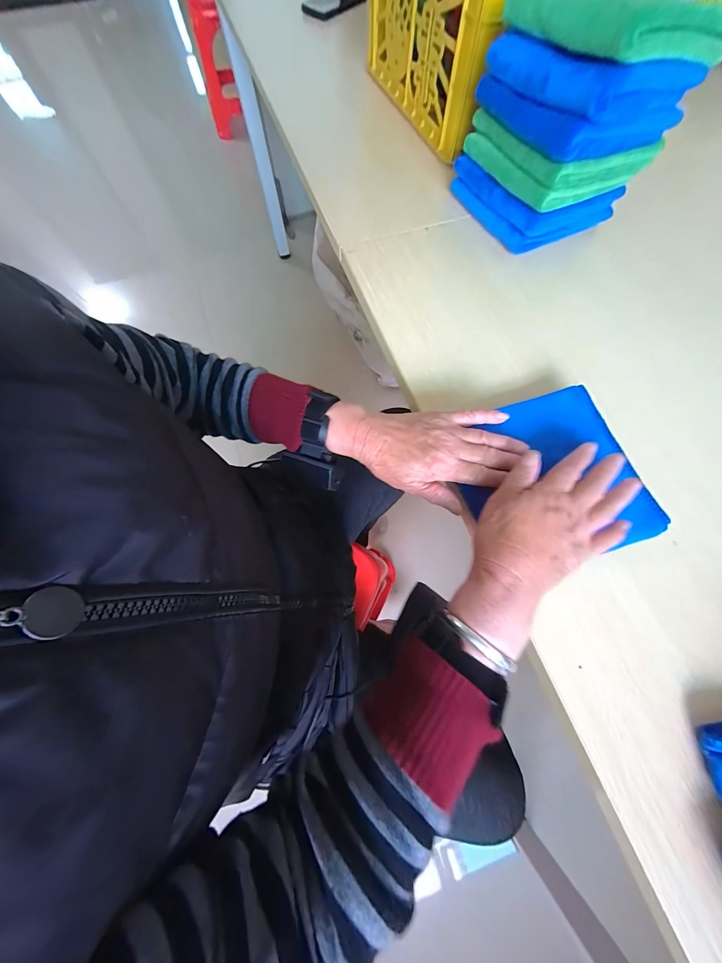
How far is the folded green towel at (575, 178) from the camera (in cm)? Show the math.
Opposite edges: (465, 137), (646, 167)
True span ~ 24.1 cm
Span in pixels = sqrt((646 - 465)**2 + (167 - 137)**2) = 183 px
Focal length ~ 300 px
Depth = focal length * true span / span in pixels = 300 * 24.1 / 183 = 39.5 cm
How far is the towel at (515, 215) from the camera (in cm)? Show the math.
Opposite edges: (451, 183), (612, 216)
True span ~ 24.1 cm
Span in pixels = sqrt((612 - 451)**2 + (216 - 183)**2) = 164 px
Depth = focal length * true span / span in pixels = 300 * 24.1 / 164 = 44.1 cm
